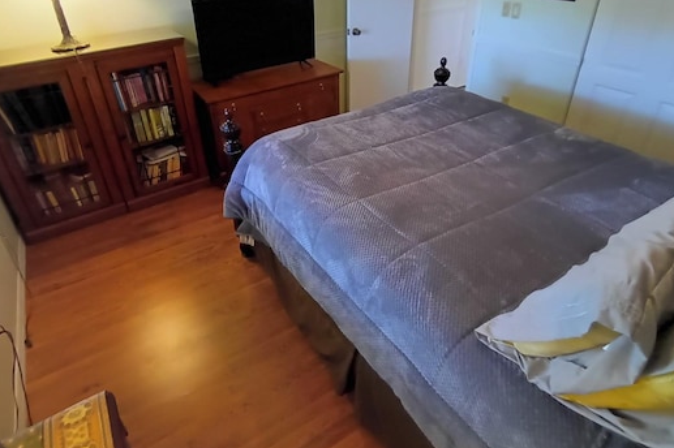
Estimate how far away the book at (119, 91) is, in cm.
249.4
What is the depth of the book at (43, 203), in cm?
250.4
